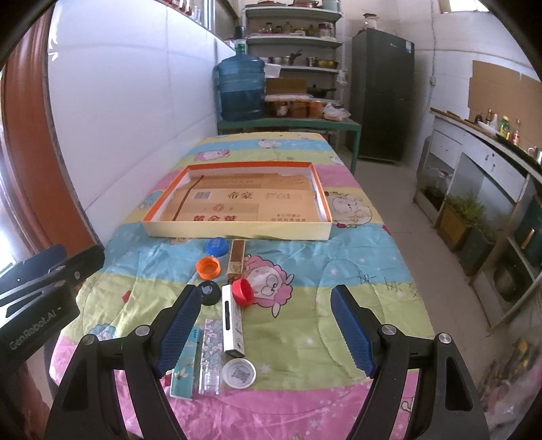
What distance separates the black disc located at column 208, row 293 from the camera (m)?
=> 0.226 metres or so.
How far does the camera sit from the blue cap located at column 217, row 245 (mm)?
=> Roughly 283 millimetres.
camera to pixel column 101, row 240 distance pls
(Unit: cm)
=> It's 30.2 centimetres away.
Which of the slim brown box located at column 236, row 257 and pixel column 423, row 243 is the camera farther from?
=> Probably pixel column 423, row 243.
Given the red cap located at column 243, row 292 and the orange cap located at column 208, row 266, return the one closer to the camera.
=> The nearer one is the red cap.
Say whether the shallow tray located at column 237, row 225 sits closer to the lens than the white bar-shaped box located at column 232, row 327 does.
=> No.
